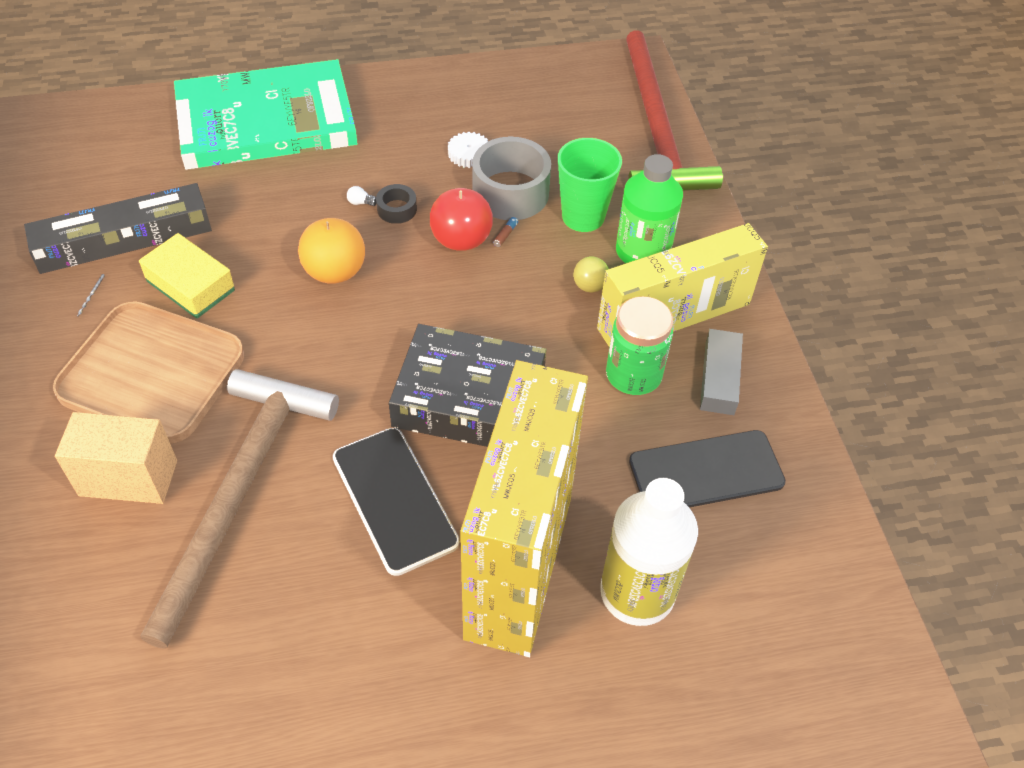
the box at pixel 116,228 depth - 1176 mm.
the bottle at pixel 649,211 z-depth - 1139 mm.
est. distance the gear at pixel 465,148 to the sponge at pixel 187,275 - 379 mm.
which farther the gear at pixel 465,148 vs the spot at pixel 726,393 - The gear at pixel 465,148.
